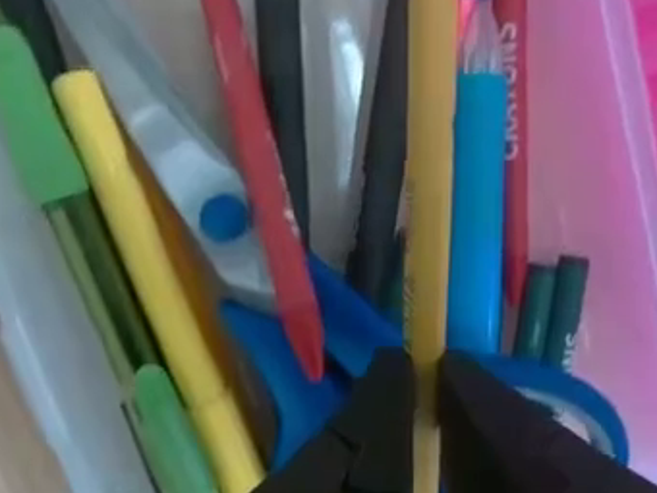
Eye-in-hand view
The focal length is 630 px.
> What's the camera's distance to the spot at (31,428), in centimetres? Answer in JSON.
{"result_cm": 15.4}
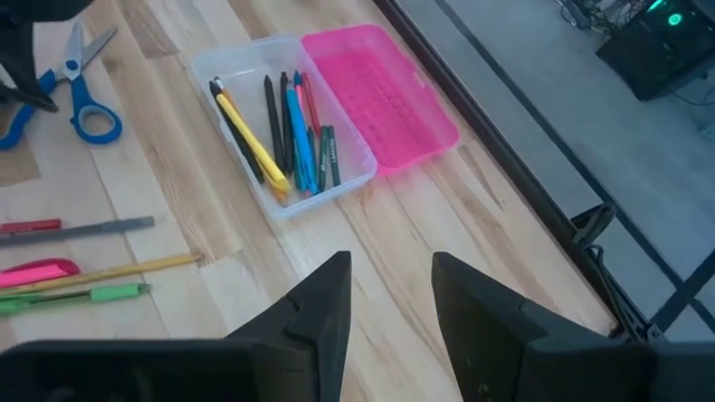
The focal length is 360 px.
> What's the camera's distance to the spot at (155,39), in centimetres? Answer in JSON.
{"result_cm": 44.1}
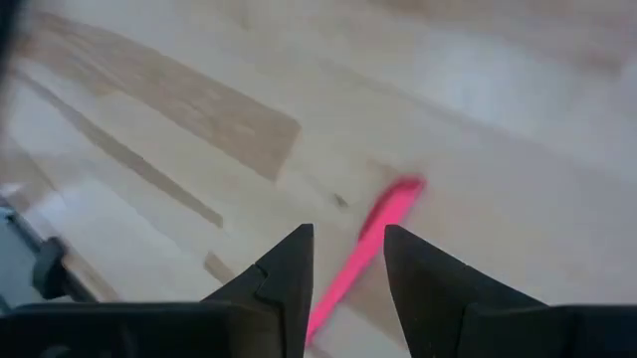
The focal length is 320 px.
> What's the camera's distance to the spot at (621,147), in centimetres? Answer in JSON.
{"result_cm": 15.7}
